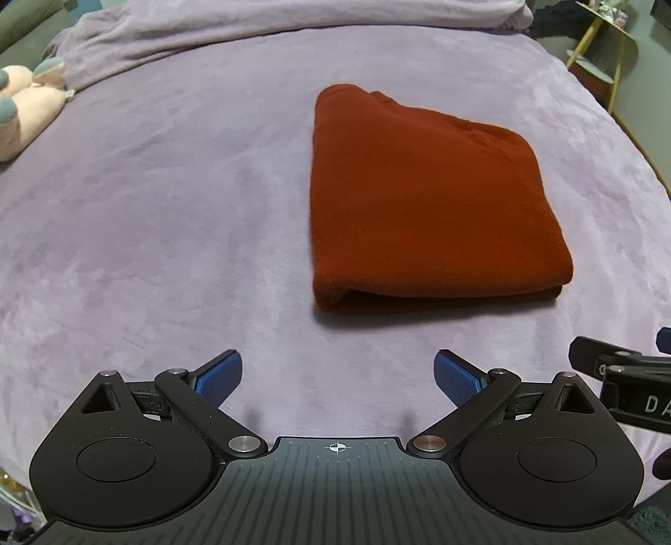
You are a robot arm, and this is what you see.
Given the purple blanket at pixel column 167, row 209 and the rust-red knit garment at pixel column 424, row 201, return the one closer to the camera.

rust-red knit garment

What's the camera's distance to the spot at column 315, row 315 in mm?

236

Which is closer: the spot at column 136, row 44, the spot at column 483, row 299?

spot at column 483, row 299

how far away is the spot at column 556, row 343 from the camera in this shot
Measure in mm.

216

